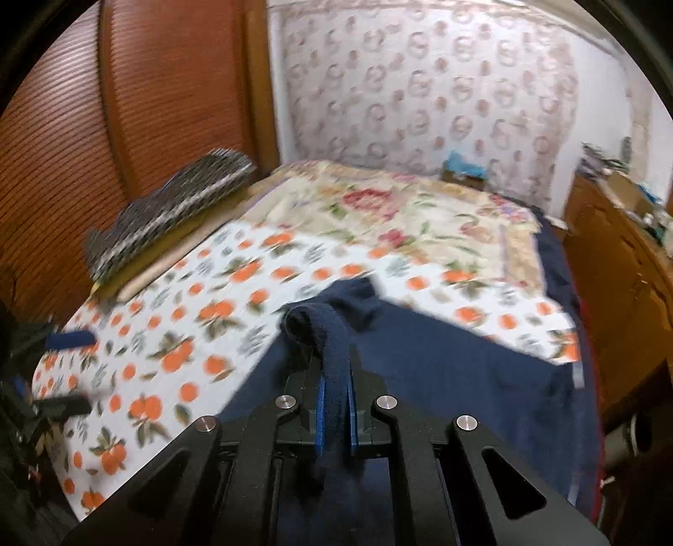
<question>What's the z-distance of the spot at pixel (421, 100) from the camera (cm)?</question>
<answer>Estimated at 142.7cm.</answer>
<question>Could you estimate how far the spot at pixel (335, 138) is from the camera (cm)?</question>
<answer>Close to 188.7cm.</answer>
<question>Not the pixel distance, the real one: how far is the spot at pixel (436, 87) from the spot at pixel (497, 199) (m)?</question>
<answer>It comes to 1.024m.</answer>
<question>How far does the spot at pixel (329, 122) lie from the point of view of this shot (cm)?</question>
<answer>Roughly 181.3cm.</answer>
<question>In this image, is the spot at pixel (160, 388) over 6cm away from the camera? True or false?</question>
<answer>true</answer>
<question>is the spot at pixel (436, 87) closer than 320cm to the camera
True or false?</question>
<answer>true</answer>
